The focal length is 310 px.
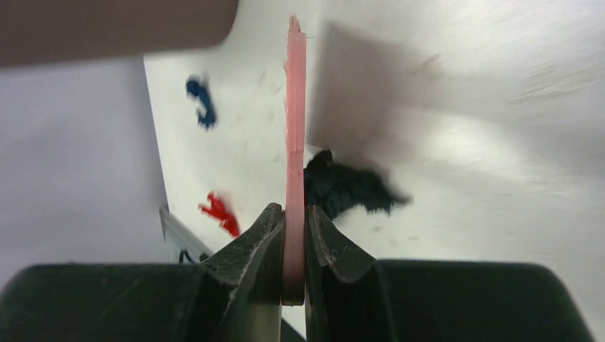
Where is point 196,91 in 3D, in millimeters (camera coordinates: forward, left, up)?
(418, 140, 107)

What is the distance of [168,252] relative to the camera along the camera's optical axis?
2.464 ft

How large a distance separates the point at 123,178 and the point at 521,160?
66.4cm

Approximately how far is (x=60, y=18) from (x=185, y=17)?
3.96 inches

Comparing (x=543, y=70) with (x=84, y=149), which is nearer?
(x=543, y=70)

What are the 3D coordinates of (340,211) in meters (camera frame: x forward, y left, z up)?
(0.287, -0.037, -0.038)

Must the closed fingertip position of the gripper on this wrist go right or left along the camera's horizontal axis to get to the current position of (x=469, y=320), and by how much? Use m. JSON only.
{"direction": "right", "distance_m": 0.019}

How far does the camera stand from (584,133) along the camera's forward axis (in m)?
0.156

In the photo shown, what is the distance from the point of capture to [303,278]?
0.112m

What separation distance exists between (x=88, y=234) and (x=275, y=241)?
66.8cm

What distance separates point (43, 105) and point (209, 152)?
0.976 ft

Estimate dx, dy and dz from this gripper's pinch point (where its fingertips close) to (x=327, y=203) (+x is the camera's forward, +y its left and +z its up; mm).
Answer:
(130, -28, -11)

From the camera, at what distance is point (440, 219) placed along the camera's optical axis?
0.742ft

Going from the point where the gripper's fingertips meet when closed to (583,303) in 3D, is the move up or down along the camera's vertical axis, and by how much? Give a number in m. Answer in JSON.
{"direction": "down", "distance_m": 0.058}

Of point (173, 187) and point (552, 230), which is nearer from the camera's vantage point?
point (552, 230)

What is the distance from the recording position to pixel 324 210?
0.937 feet

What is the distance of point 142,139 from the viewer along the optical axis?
0.630 metres

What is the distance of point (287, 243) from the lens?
11.5 cm

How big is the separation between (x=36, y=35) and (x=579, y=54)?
1.120 feet

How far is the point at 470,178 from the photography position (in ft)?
0.666

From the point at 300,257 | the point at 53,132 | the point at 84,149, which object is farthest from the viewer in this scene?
the point at 84,149

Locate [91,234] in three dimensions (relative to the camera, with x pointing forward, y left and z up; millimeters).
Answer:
(616, 419, -130)

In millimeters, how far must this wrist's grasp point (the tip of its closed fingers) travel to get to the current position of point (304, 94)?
58

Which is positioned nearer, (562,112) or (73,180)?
(562,112)

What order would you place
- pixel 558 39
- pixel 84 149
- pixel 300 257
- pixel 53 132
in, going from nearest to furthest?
1. pixel 300 257
2. pixel 558 39
3. pixel 53 132
4. pixel 84 149

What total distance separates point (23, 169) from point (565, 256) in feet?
2.289

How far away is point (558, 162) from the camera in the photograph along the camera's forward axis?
167 mm
